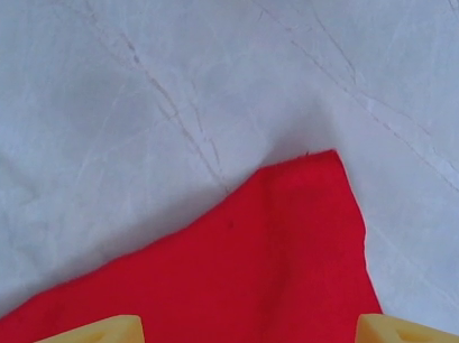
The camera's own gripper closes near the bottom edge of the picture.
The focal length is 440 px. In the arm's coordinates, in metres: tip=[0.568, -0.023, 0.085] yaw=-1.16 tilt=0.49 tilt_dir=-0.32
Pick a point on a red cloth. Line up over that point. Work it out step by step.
Red cloth: at (248, 299)
Spot straight below the gripper: (193, 266)
Error right in the picture: about 0.020 m
Error up in the picture: about -0.015 m
Picture right, in the arm's axes = (cos(yaw), sin(yaw)) = (cos(-1.16), sin(-1.16)) = (0.399, -0.917)
Picture up, in the arm's axes = (-sin(yaw), cos(yaw)) = (0.917, 0.399)
Move = error right * picture right + error up * picture up = 0.020 * (0.399, -0.917) + (-0.015) * (0.917, 0.399) = (-0.006, -0.024) m
Goal = tip + move = (0.568, -0.023) + (-0.006, -0.024) = (0.562, -0.047) m
Length of the move = sqrt((-0.006)^2 + (-0.024)^2) = 0.025 m
Lined up to begin with (within 0.02 m)? 0.025 >= 0.02, so no
